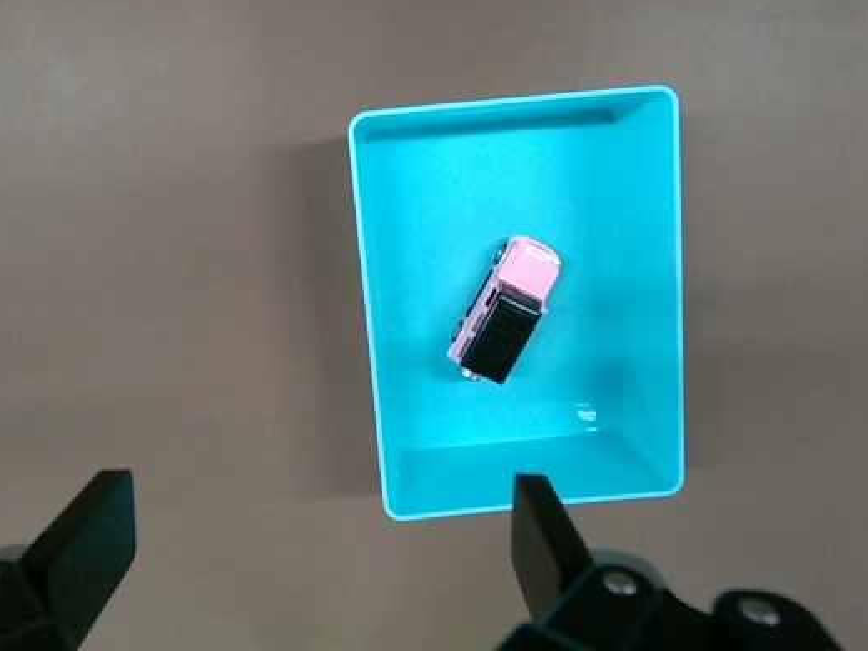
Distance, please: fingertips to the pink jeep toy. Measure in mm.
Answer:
I estimate 398 mm.
